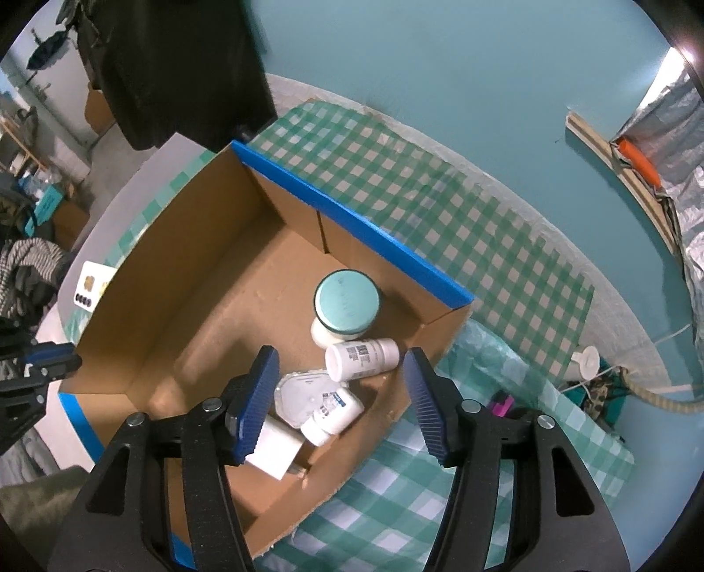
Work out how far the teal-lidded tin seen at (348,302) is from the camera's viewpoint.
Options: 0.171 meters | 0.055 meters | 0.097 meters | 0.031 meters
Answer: 0.171 meters
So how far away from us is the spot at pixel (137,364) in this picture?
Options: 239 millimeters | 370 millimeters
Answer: 239 millimeters
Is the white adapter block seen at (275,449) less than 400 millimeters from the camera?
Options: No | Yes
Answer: Yes
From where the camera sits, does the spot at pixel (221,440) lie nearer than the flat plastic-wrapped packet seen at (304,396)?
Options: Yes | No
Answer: Yes
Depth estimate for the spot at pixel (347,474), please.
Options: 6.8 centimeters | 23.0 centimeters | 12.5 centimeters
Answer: 12.5 centimeters
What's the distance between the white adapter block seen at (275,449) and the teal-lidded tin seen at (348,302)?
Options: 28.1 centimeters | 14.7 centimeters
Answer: 14.7 centimeters
